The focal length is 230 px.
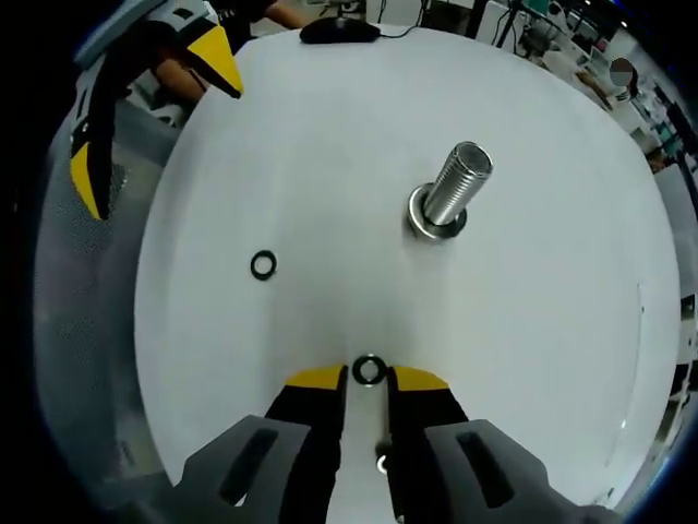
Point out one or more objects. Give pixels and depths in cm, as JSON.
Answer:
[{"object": "small washer", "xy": [370, 358], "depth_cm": 12.2}, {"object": "large bolt", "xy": [453, 191], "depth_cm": 9.1}]

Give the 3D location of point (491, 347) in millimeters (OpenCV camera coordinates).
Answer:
(84, 51, 121)

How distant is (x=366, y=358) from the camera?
0.122 meters

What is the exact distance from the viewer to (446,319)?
12.6cm

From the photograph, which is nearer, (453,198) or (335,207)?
(453,198)

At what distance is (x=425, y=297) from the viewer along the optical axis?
0.129 meters

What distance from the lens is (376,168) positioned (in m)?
0.148

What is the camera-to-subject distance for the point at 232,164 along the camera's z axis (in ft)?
0.501

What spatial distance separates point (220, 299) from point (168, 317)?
0.056 metres

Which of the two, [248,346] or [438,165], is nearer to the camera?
[248,346]

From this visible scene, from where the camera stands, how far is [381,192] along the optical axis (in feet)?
0.471

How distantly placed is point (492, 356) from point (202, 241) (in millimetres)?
211

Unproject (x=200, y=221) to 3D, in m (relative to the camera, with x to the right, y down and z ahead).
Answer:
(-0.118, -0.034, 0.143)

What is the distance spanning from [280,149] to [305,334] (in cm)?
13.5

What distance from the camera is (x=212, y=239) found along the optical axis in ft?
0.456

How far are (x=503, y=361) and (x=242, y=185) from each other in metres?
0.218

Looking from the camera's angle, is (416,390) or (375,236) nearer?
(416,390)

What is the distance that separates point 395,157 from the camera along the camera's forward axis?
0.150m
